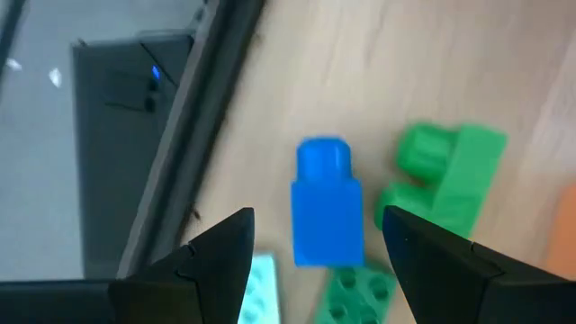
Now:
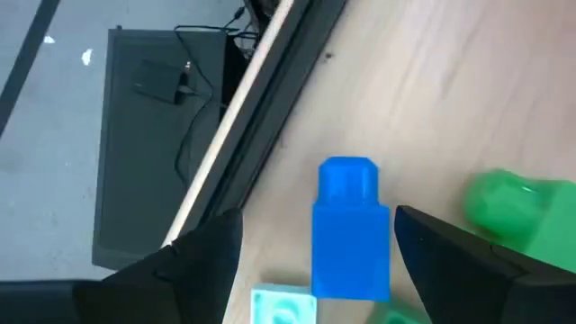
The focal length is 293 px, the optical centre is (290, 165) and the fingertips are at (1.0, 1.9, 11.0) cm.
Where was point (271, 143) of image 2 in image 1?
[216, 125]
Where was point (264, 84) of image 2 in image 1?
[201, 73]
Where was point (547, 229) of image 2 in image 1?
[456, 165]
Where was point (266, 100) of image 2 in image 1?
[209, 87]
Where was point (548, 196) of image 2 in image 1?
[455, 140]
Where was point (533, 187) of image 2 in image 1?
[444, 134]
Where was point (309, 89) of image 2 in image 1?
[247, 73]
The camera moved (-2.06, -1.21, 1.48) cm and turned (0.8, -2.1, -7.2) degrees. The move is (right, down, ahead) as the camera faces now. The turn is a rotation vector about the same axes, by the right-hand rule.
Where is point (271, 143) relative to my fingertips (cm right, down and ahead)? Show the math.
Same point in image 1: (216, 125)
Lens distortion: small
Without the rotation = (216, 125) rotated by (-0.8, 2.1, 7.2) degrees = (233, 121)
Parallax in x = 233 - 271 = -38 px
Pixels from centre = 233 - 290 = -57 px
Depth = (focal length × move right - pixels from centre × move ahead) / parallax = (293 × (-2.06) - (-57) × 1.48) / (-38) = (-603.58 - (-84.36)) / (-38) = -519.22 / (-38) = 13.7 cm
Right of the camera = (x - centre x) × depth / focal length = (271 - 290) × 13.7 / 293 = -0.9 cm
Down from the camera = (y - centre y) × depth / focal length = (143 - 165) × 13.7 / 293 = -1.0 cm
Offset = (right, down, depth) - fingertips = (-0.9, -1.0, 13.7) - (1.0, 1.9, 11.0) = (-1.9, -2.9, 2.7) cm
Would closing now pinch that exact spot? no
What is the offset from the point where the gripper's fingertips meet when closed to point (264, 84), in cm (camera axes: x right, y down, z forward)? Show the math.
Same point in image 1: (201, 73)
Lens distortion: small
Without the rotation = (201, 73) rotated by (-0.8, 2.1, 7.2) degrees = (225, 69)
Parallax in x = 225 - 264 = -39 px
Pixels from centre = 225 - 290 = -65 px
Depth = (focal length × move right - pixels from centre × move ahead) / parallax = (293 × (-2.06) - (-65) × 1.48) / (-39) = (-603.58 - (-96.2)) / (-39) = -507.38 / (-39) = 13.0 cm
Right of the camera = (x - centre x) × depth / focal length = (264 - 290) × 13.0 / 293 = -1.2 cm
Down from the camera = (y - centre y) × depth / focal length = (84 - 165) × 13.0 / 293 = -3.6 cm
Offset = (right, down, depth) - fingertips = (-1.2, -3.6, 13.0) - (1.0, 1.9, 11.0) = (-2.2, -5.5, 2.0) cm
Would closing now pinch that exact spot? no
